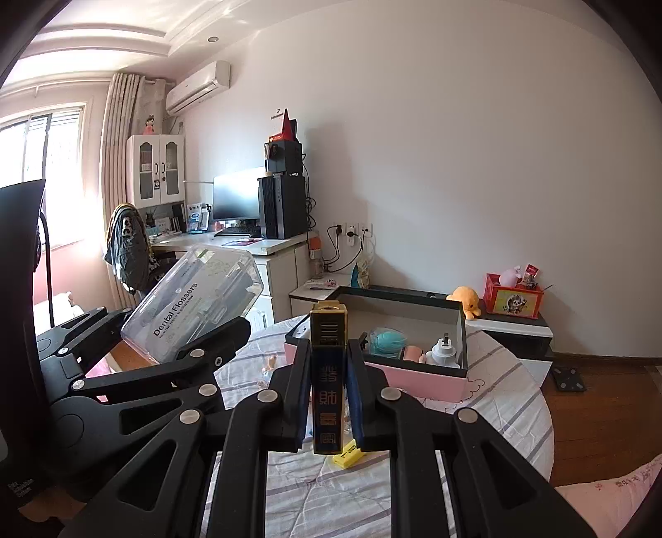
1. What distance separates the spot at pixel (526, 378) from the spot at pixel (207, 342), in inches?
17.8 inches.
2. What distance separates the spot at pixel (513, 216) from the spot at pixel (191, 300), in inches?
61.2 inches.
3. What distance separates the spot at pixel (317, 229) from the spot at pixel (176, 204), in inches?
62.0 inches.
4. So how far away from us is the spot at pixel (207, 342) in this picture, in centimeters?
11.6 centimeters.
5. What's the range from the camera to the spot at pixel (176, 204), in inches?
84.5 inches.
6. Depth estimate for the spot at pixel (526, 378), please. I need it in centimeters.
30.4 centimeters.
